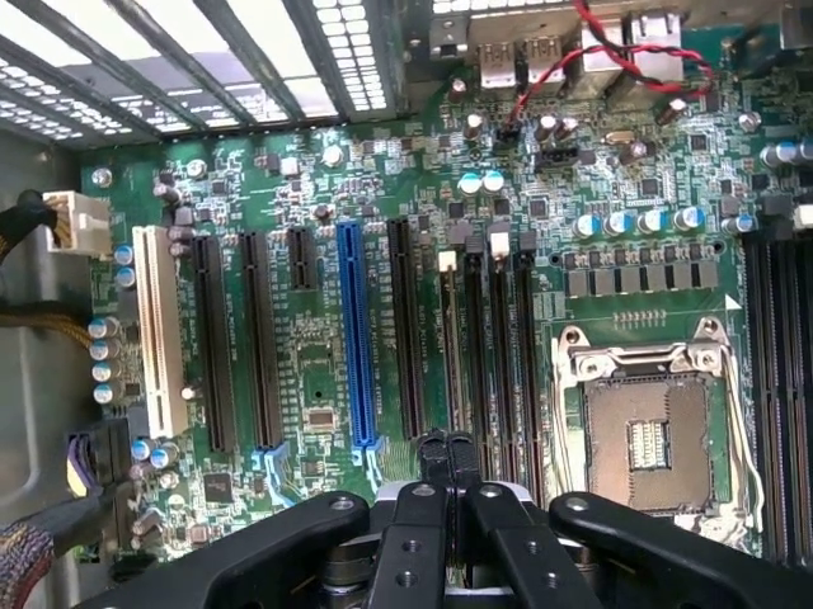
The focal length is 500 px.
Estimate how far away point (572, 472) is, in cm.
20.6
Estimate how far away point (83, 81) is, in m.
0.157
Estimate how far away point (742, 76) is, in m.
0.200
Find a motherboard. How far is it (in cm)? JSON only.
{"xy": [318, 297], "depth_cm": 21.1}
